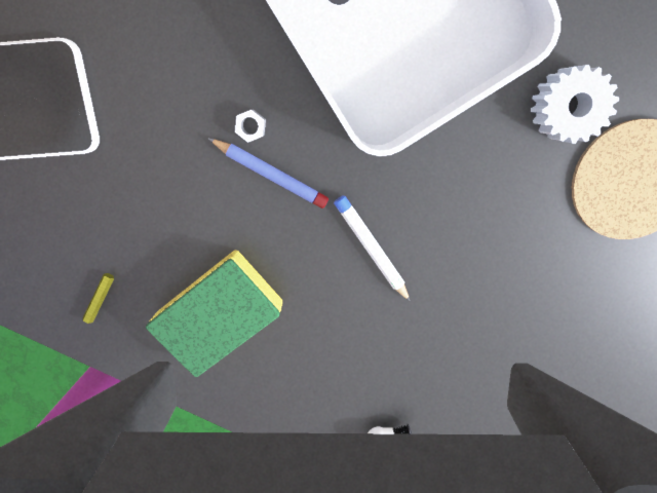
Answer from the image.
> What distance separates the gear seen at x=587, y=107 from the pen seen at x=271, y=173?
Roughly 22.3 centimetres
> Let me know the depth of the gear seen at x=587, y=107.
Roughly 32.5 centimetres
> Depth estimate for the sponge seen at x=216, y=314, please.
Roughly 36.1 centimetres
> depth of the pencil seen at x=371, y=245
Roughly 36.1 centimetres
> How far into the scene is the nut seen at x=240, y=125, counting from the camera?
Roughly 33.5 centimetres
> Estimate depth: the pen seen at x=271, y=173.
Roughly 34.5 centimetres
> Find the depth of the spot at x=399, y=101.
Roughly 33.5 centimetres
